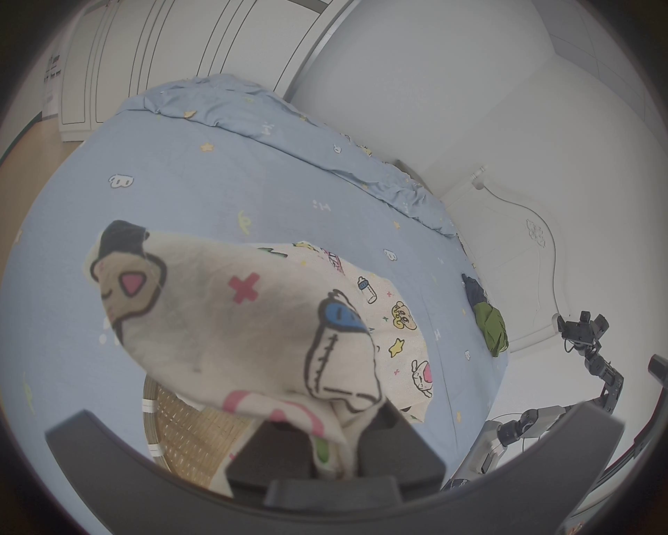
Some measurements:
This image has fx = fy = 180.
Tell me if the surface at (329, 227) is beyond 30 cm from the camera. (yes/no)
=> Yes
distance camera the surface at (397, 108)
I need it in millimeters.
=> 1167 mm
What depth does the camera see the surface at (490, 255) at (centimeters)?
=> 110.1 cm
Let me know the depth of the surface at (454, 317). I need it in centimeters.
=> 56.4 cm
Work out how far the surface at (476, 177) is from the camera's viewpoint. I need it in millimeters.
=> 1213 mm
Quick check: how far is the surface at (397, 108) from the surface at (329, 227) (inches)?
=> 62.0 in
